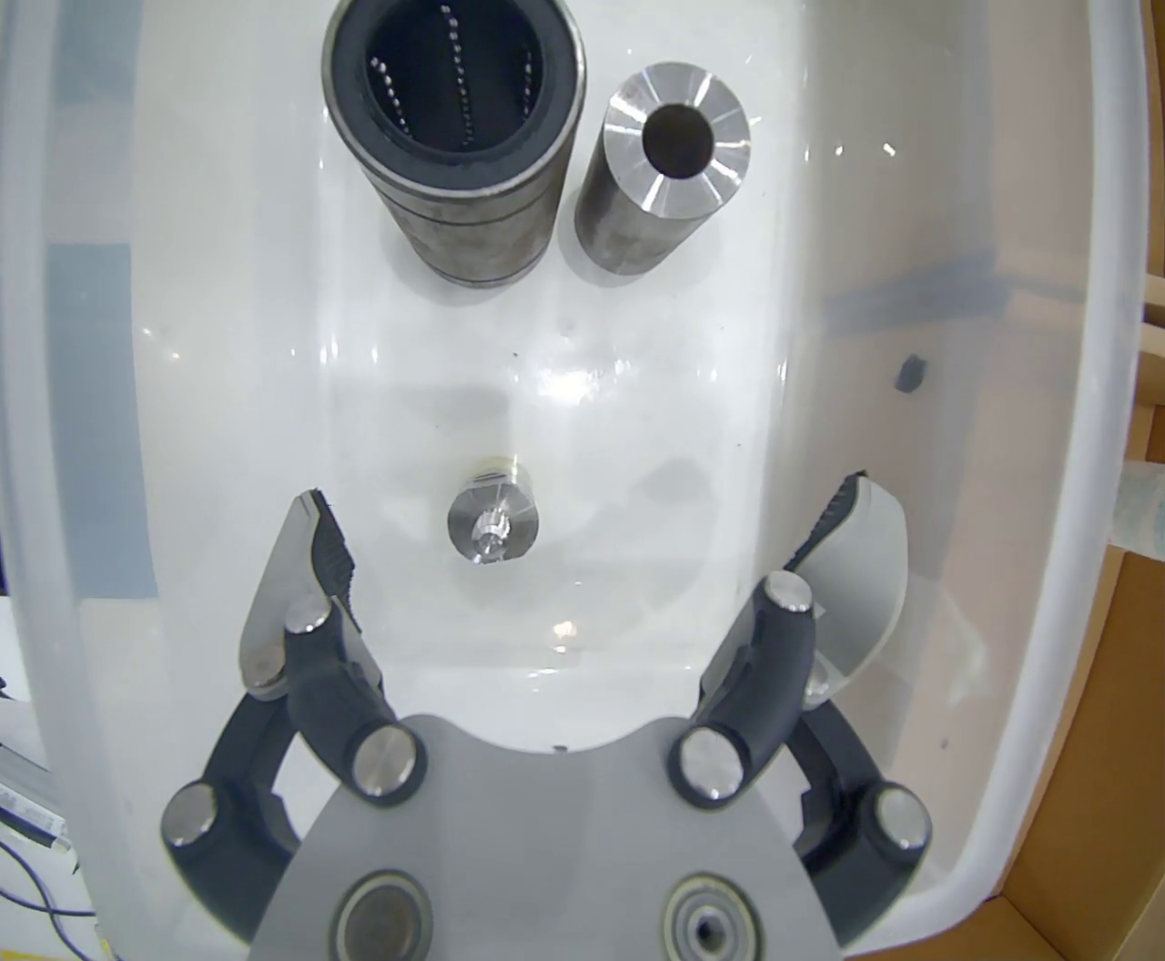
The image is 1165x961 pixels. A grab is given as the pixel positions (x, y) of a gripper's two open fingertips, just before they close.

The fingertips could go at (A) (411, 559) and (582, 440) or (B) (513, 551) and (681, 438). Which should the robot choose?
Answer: A

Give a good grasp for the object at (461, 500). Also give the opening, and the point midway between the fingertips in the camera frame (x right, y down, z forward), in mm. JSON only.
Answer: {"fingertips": [[425, 503], [566, 496]], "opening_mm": 47, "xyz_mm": [-24, 12, 149]}

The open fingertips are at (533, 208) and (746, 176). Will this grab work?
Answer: No

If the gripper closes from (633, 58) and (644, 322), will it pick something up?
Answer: Yes

